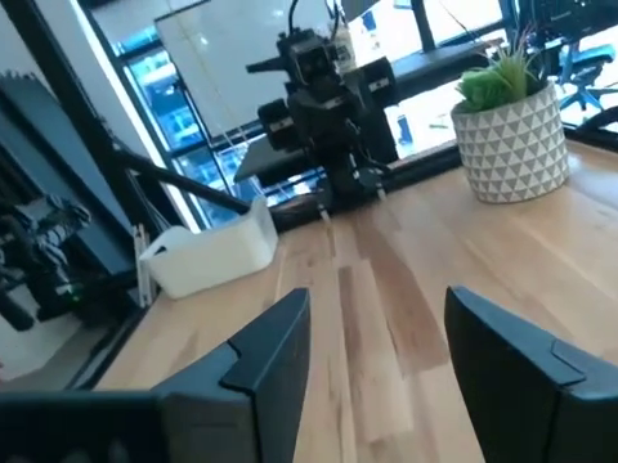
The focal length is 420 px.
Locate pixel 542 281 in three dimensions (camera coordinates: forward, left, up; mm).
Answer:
(365, -214, -45)

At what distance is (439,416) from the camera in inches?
11.19

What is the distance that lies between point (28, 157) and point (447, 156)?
265.3cm

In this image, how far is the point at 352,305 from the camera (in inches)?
17.96

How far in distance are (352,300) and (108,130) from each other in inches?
20.28

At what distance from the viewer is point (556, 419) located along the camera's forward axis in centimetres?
5.7

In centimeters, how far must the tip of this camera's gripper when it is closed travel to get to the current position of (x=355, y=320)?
33.0

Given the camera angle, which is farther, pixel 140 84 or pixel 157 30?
pixel 140 84

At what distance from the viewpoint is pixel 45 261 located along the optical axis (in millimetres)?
804

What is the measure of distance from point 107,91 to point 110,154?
2550 millimetres

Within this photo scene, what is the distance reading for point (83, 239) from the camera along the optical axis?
272.2 centimetres

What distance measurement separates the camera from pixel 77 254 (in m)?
2.762

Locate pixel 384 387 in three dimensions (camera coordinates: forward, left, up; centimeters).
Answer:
(32.9, -6.1, -12.5)

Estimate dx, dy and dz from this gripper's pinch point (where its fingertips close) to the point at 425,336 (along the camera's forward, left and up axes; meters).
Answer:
(0.256, -0.085, -0.074)

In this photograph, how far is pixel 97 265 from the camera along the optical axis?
2.789m

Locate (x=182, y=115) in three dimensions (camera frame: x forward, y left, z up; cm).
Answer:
(312.1, 91.4, 84.9)

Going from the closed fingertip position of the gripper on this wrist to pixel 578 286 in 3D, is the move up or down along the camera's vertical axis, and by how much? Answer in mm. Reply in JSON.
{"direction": "down", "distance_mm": 28}

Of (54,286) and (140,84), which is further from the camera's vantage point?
(140,84)

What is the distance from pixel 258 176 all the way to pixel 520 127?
734 millimetres

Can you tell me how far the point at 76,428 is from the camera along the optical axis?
0.038 metres

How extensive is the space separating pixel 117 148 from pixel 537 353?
75.5 centimetres

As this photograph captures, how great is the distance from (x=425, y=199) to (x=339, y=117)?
0.203m

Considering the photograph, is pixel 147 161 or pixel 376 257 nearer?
pixel 376 257

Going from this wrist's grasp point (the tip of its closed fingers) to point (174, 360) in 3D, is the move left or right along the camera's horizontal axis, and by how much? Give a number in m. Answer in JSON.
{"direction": "left", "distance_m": 0.175}

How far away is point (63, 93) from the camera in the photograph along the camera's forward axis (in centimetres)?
67.8

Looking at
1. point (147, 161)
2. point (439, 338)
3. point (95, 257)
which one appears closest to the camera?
point (439, 338)

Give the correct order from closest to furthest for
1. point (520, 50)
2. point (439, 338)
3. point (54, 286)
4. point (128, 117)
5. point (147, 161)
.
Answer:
point (439, 338) < point (520, 50) < point (147, 161) < point (54, 286) < point (128, 117)
